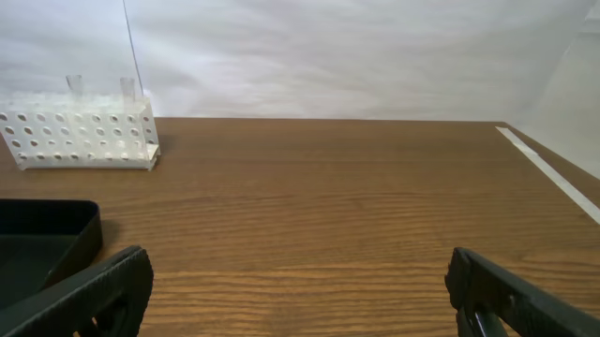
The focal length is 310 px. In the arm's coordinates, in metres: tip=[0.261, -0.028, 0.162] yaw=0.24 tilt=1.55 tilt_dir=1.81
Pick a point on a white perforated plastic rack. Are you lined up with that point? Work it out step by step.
White perforated plastic rack: at (67, 130)
Spot straight below the gripper: below the picture
Gap right in the picture ≈ -0.312 m
Gap up in the picture ≈ 0.304 m
Picture right, in the arm's axes = (cos(yaw), sin(yaw)) = (cos(0.24), sin(0.24)) = (0.971, 0.238)
Picture up, in the arm's axes = (-sin(yaw), cos(yaw)) = (-0.238, 0.971)
Move = gap right × picture right + gap up × picture up = -0.312 × (0.971, 0.238) + 0.304 × (-0.238, 0.971) = (-0.375, 0.221) m
Goal = tip + move = (0.261, -0.028) + (-0.375, 0.221) = (-0.114, 0.193) m
Length of the move = √((-0.375)² + 0.221²) = 0.435 m
Lined up (within 0.02 m)? 0.435 ≥ 0.02, so no
